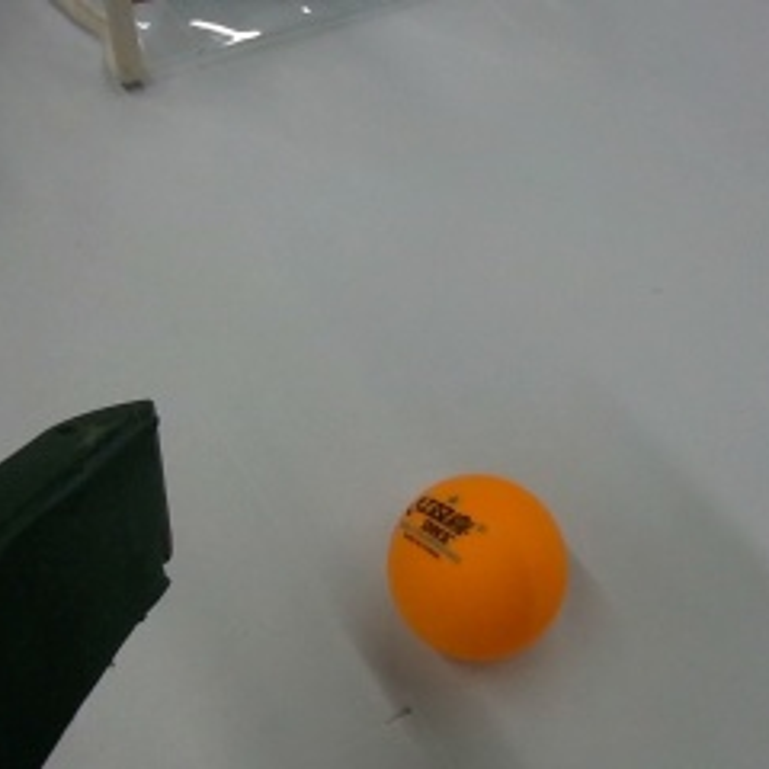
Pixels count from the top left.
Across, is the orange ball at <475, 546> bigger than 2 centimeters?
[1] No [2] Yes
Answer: 2
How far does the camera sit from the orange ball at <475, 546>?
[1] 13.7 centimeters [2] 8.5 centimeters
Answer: 1
